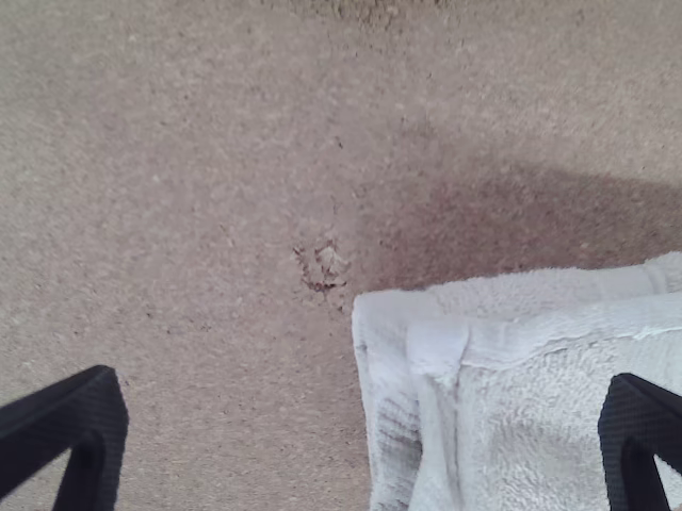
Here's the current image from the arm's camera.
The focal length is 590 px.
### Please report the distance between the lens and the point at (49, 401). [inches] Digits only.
2.8

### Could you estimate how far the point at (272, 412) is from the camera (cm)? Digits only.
15.8

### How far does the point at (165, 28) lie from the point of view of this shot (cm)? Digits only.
13.7

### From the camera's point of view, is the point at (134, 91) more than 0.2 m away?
Nope.

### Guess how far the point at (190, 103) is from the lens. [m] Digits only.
0.142

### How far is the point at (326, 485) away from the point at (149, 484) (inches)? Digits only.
2.2

